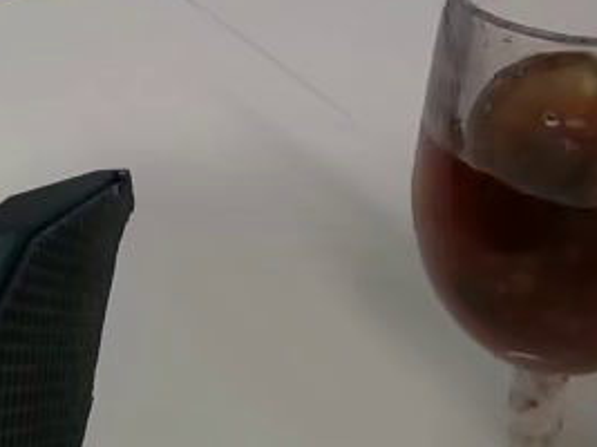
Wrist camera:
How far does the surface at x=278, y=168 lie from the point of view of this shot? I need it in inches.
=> ~18.2 inches
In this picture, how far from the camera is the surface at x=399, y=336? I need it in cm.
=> ~35.3 centimeters
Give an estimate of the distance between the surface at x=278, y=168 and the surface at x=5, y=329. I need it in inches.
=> ~15.5 inches
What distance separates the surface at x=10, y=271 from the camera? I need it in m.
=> ~0.073 meters
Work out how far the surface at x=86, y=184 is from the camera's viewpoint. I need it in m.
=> ~0.096 meters
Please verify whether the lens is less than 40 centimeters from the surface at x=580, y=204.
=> yes
